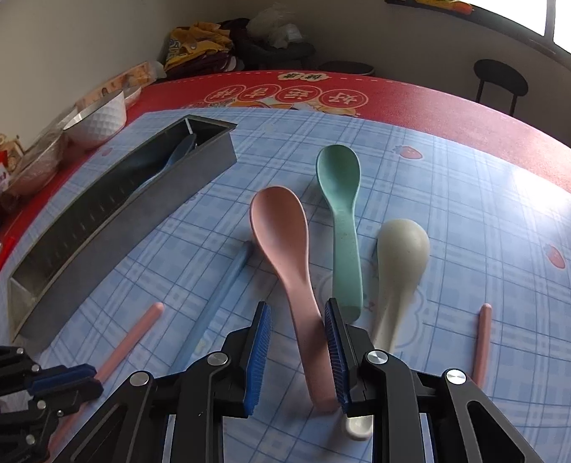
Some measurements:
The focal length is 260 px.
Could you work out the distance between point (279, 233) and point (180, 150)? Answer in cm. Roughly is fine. distance from point (279, 233) to point (180, 150) is roughly 17 cm
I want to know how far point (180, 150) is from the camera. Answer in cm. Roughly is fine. Point (180, 150) appears at a camera distance of 26 cm.
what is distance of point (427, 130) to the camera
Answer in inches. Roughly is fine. The distance between the lens and point (427, 130) is 10 in.
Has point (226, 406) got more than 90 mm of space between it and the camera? No.
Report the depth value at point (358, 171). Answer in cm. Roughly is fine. The camera is separated from point (358, 171) by 20 cm.
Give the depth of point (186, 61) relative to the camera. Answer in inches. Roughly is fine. In this image, the depth of point (186, 61) is roughly 26 in.
